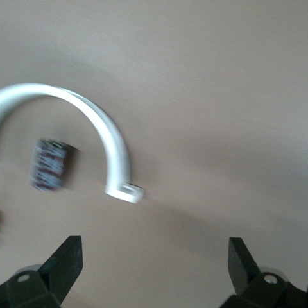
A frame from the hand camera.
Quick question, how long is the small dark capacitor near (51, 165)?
approx. 0.052 m
